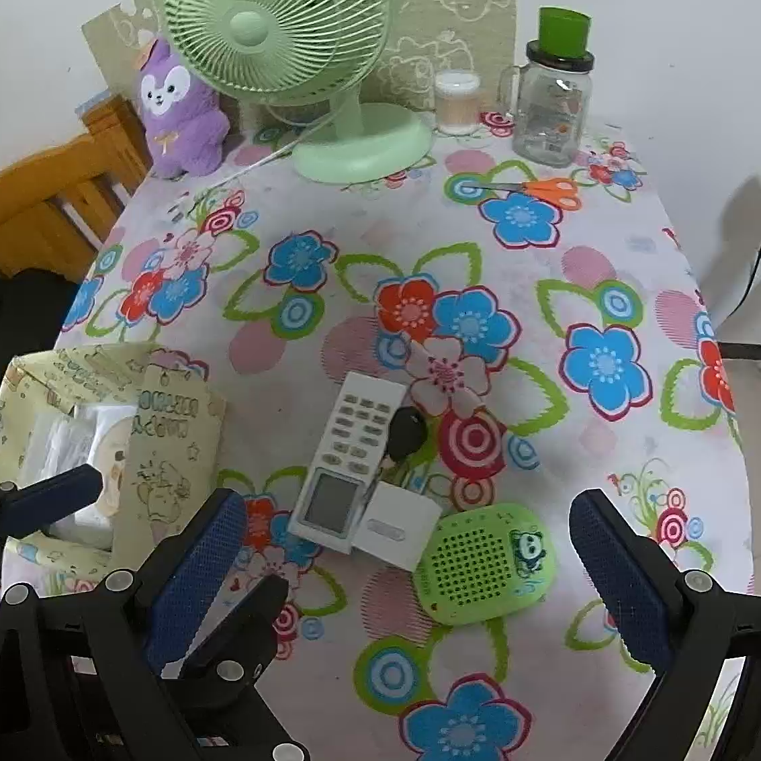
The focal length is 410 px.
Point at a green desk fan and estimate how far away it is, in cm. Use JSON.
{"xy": [293, 44], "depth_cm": 24.0}
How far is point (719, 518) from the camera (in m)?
0.238
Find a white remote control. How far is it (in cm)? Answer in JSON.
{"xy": [330, 508], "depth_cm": 25.6}
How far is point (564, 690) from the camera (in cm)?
20.2
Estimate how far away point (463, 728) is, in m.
0.197
